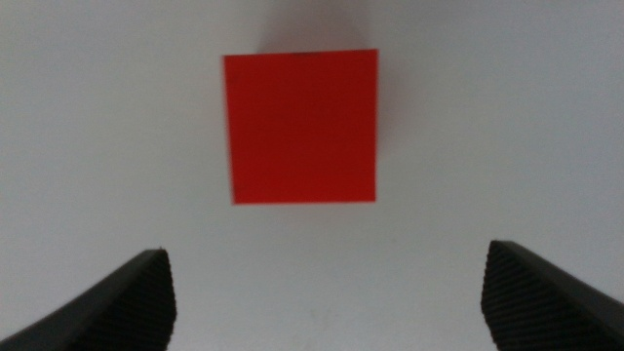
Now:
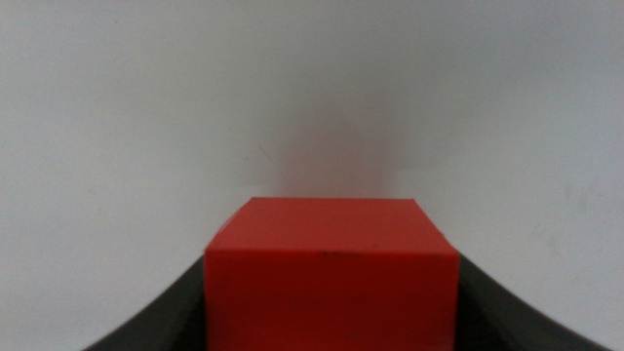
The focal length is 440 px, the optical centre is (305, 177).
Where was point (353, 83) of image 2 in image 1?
[171, 242]
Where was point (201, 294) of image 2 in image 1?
on the gripper
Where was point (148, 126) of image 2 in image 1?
[41, 277]
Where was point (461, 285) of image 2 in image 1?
on the gripper
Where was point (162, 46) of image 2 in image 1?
[41, 229]
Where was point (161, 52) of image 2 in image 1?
[41, 232]
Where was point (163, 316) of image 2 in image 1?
on the gripper
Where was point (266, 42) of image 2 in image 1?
[107, 221]
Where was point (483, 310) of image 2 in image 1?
on the gripper
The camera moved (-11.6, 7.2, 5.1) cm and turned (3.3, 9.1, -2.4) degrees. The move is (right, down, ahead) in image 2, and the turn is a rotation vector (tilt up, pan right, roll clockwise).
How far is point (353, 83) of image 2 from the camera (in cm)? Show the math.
Match in image 1: (171, 242)
Lens distortion: small
Corrected for the turn = (171, 242) rotated by (-3.3, -9.1, 2.4) degrees = (85, 266)
Disparity in x = 85 − 353 = -268 px
Pixels from centre = 85 − 305 = -220 px
Depth = (focal length × move right − pixels from centre × move ahead) ÷ disparity = (440 × (-11.6) − (-220) × 5.1) ÷ (-268) = (-5104 − (-1122)) ÷ (-268) = -3982 ÷ (-268) = 14.9 cm
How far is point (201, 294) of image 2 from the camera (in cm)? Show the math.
Match in image 1: it moves with the camera, so can't triangulate
Depth by eye ≈ 9.3 cm
